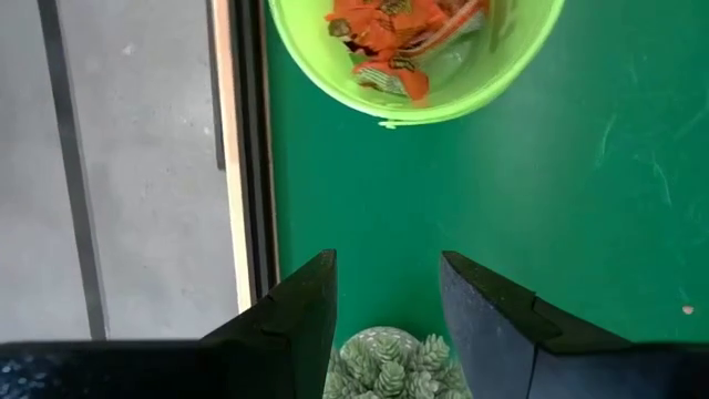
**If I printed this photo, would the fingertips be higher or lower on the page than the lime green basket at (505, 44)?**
lower

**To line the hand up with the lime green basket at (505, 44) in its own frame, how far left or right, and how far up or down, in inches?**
3.2in right; 2.8in up

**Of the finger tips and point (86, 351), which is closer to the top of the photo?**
the finger tips

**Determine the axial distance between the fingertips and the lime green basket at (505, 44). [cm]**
14.6cm

